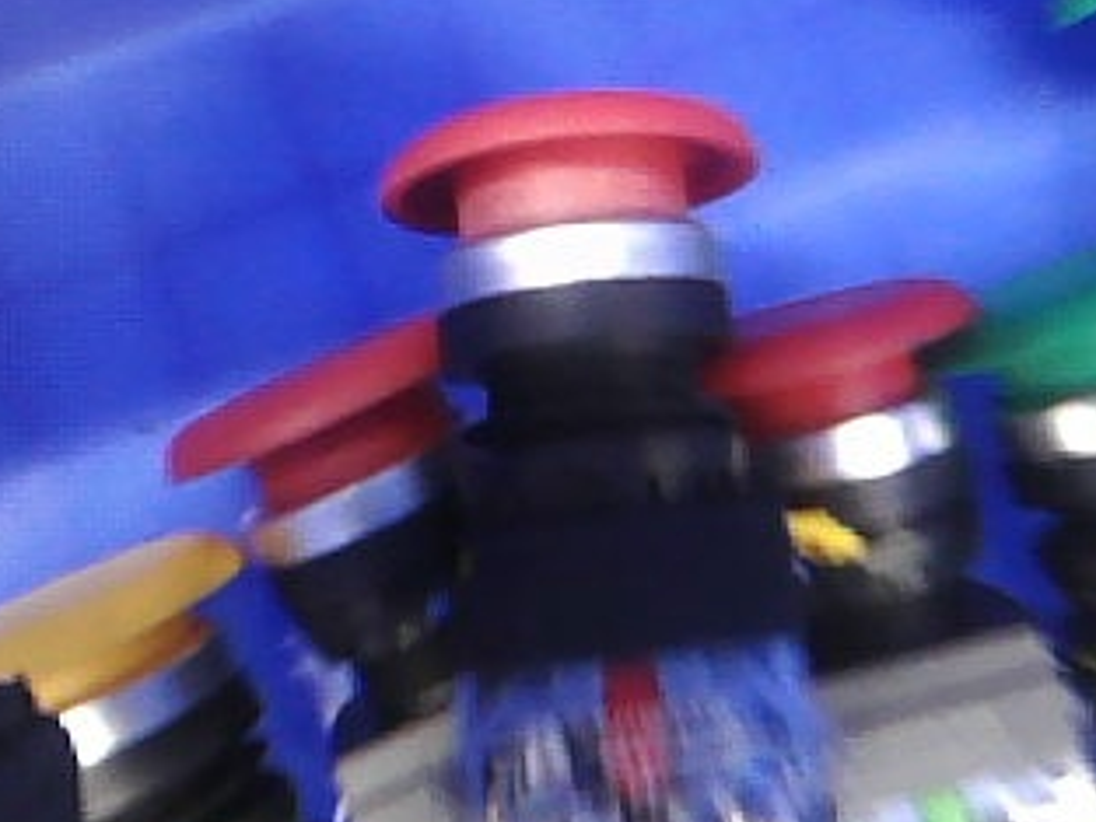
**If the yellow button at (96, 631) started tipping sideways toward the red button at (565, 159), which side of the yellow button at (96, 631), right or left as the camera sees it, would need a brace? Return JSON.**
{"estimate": "right"}

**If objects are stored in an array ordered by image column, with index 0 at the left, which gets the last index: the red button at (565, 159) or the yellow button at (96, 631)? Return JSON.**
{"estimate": "the red button"}

